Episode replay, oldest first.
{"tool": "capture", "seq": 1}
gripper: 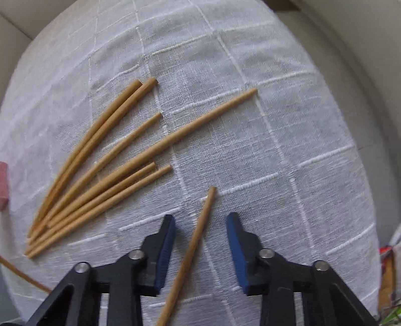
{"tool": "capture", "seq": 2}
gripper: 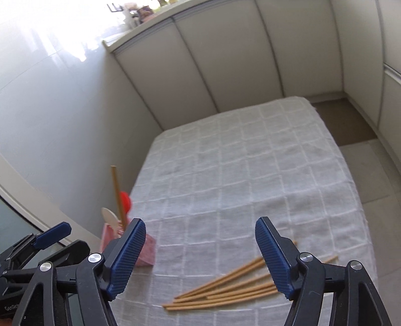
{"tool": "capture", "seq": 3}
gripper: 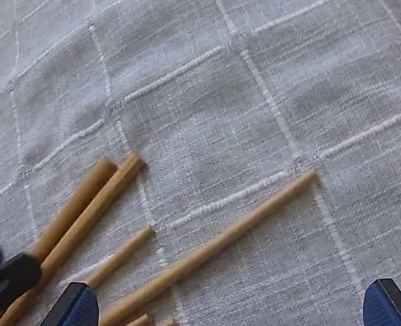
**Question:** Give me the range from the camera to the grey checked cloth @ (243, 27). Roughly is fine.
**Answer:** 19 centimeters

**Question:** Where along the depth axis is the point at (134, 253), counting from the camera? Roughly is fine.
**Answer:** 18 centimeters

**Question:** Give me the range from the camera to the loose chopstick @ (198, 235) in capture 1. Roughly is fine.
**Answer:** 12 centimeters

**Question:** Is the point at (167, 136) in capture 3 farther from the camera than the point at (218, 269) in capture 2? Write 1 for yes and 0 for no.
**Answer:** 0

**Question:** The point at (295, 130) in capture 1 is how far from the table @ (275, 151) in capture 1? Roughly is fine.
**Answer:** 2 centimeters

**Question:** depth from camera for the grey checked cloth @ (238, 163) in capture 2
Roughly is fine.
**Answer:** 45 centimeters

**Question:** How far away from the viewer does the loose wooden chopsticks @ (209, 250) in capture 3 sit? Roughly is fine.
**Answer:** 17 centimeters

